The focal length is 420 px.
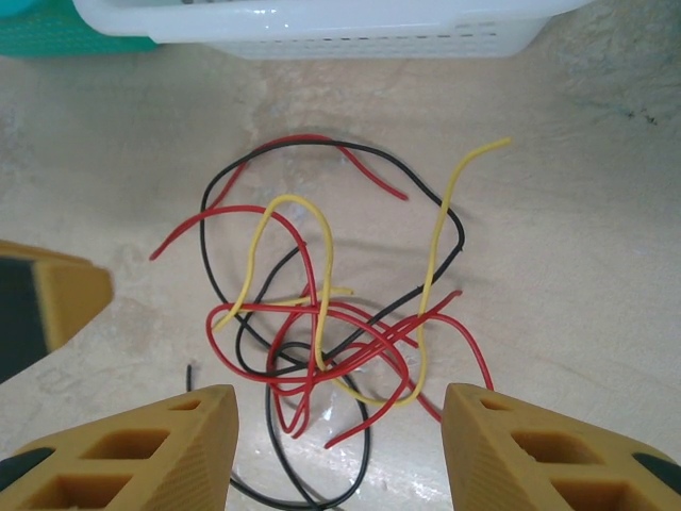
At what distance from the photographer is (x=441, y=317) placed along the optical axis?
226 millimetres

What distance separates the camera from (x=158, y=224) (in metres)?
0.319

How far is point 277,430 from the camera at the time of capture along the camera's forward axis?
270 millimetres

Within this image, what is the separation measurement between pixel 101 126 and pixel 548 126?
33.8 centimetres

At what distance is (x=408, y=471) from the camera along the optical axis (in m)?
0.239

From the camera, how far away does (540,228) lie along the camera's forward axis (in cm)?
22.5

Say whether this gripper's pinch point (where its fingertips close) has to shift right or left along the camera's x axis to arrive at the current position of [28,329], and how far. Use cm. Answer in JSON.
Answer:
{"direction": "left", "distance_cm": 11.4}

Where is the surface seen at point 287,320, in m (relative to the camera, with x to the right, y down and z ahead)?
(-0.032, 0.044, 0.269)

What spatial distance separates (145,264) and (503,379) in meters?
0.262

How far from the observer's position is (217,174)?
0.982 ft

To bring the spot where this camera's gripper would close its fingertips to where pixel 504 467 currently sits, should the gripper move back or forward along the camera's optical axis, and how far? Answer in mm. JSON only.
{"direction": "back", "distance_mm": 32}

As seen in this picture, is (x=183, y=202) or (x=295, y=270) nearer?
(x=295, y=270)

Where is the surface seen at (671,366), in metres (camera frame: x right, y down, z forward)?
(0.161, 0.055, 0.200)

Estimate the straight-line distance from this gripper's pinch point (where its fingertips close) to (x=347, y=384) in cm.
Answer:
16.9

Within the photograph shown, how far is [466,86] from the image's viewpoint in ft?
0.804

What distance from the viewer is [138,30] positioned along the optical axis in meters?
0.200

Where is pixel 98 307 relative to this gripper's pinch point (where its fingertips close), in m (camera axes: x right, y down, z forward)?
(-0.104, -0.011, 0.085)

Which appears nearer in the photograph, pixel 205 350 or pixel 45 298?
pixel 45 298

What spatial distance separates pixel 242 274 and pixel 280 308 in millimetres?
45

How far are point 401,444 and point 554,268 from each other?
0.428ft

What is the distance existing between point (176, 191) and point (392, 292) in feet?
0.594

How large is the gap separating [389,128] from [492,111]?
0.060 meters

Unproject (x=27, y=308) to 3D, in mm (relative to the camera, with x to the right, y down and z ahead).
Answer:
(-113, 20, 150)

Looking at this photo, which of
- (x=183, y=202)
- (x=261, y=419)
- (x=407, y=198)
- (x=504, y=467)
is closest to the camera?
(x=504, y=467)

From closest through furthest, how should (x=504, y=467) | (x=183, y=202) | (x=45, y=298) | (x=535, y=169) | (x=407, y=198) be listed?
(x=504, y=467)
(x=45, y=298)
(x=535, y=169)
(x=407, y=198)
(x=183, y=202)

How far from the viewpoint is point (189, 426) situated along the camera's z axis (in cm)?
7.2

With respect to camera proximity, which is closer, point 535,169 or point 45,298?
point 45,298
